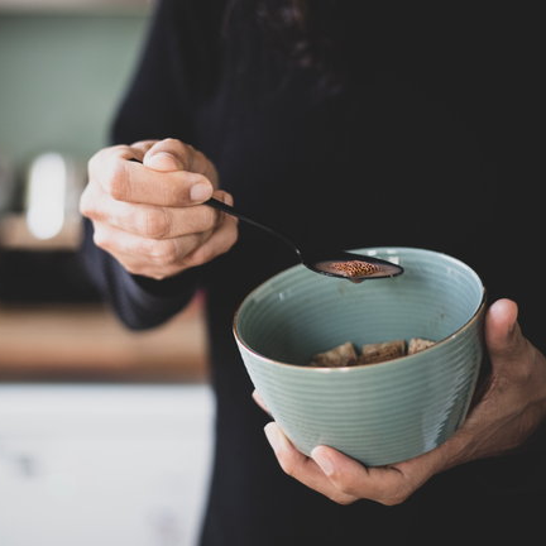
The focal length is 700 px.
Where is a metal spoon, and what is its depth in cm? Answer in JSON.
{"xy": [322, 257], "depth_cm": 43.4}
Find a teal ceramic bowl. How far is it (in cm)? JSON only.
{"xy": [370, 389], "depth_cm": 34.3}
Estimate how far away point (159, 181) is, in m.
0.385
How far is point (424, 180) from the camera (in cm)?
49.3
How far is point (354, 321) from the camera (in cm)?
45.7
